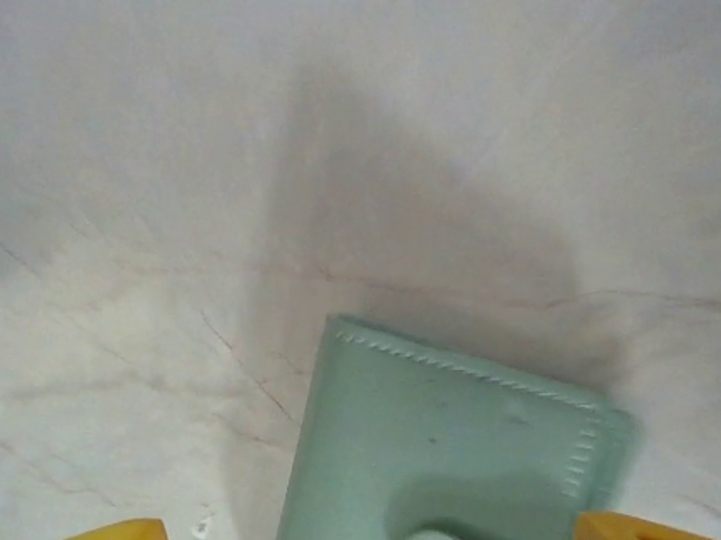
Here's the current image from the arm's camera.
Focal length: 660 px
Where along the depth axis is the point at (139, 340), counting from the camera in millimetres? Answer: 211 mm
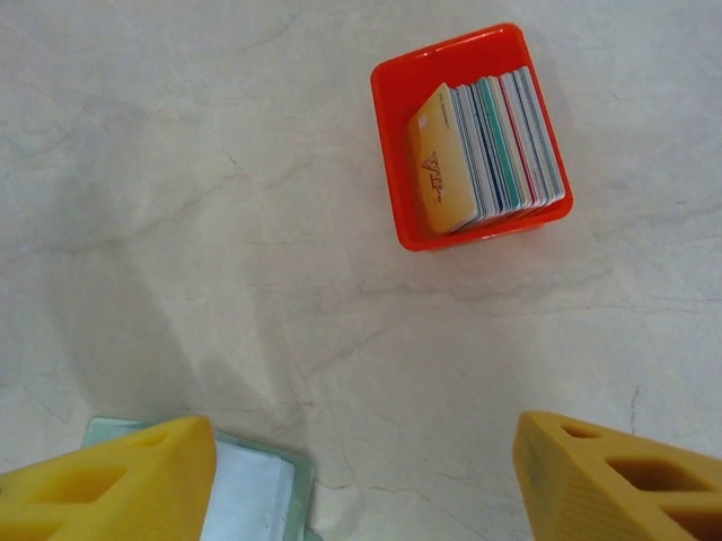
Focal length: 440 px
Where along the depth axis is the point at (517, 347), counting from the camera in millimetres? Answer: 263 mm
